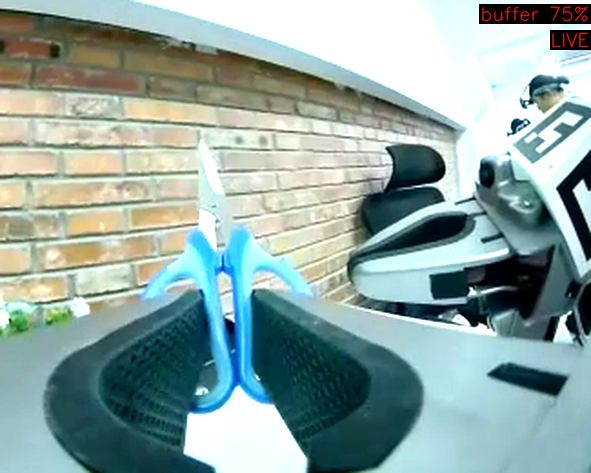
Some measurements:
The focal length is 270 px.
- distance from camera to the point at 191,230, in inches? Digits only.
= 23.9
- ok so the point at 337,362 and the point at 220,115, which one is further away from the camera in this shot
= point at 220,115
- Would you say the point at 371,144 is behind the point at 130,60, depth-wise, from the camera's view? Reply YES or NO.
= YES.
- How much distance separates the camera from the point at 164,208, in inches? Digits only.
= 21.7
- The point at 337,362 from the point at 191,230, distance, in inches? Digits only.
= 23.0
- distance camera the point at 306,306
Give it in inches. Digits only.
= 4.0
